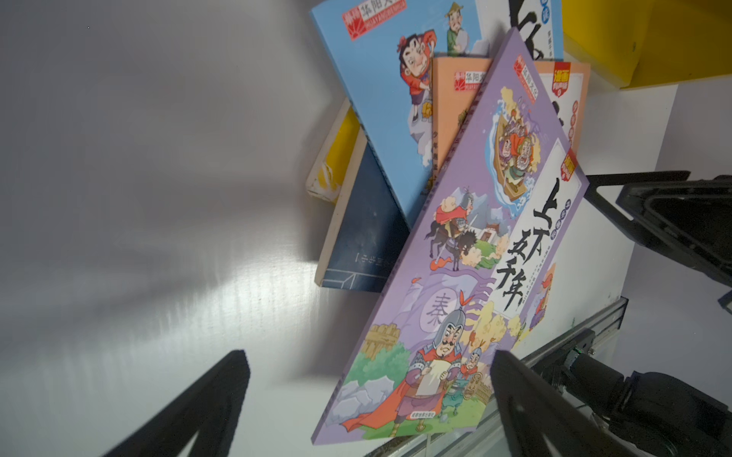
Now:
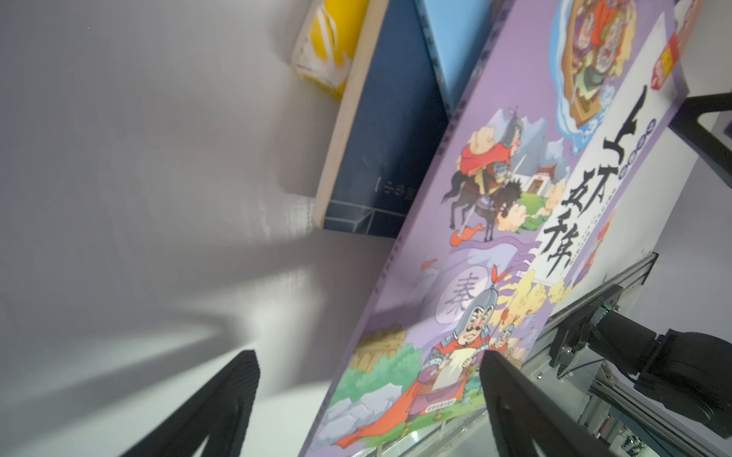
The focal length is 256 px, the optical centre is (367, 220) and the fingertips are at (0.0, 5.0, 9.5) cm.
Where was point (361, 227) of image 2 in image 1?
[347, 285]
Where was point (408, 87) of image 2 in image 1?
[375, 202]
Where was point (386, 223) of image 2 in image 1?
[364, 281]
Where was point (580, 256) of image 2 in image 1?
[529, 298]
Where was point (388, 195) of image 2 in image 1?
[364, 263]
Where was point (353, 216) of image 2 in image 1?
[341, 278]
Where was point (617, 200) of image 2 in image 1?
[553, 255]
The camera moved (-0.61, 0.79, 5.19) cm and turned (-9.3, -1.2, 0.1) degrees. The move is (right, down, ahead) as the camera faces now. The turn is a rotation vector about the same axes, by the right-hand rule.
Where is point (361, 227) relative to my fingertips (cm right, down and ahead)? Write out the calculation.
Match in image 1: (347, 285)
Lens distortion: small, but non-square pixels can throw off triangulation
Estimated depth ≈ 9.0 cm
Right of the camera = (x - centre x) × depth / focal length = (361 - 367) × 9.0 / 256 = -0.2 cm
Down from the camera = (y - centre y) × depth / focal length = (227 - 220) × 9.0 / 256 = 0.2 cm
From the fingertips = (right, down, depth) - fingertips = (-0.2, 0.2, 9.0) - (0.0, 5.0, 9.5) = (-0.2, -4.8, -0.5) cm
If I closed now, would that point be between the fingertips? no
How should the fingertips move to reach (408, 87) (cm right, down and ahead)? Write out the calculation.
Match in image 1: (375, 202)
Lens distortion: small
Without the rotation = (375, 202) rotated by (9.3, 1.2, -0.1) degrees = (381, 159)
Parallax in y = 159 - 87 = 72 px
Pixels from centre = 159 - 220 = -61 px
Depth = (focal length × move down - pixels from centre × move ahead) / parallax = (256 × 0.79 - (-61) × 5.19) / 72 = (202.24 - (-316.59)) / 72 = 518.83 / 72 = 7.2 cm
Right of the camera ≈ 1.2 cm
Down from the camera ≈ -3.5 cm
From the fingertips = (right, down, depth) - fingertips = (1.2, -3.5, 7.2) - (0.0, 5.0, 9.5) = (1.2, -8.5, -2.3) cm
If I closed now, would that point be between the fingertips? no
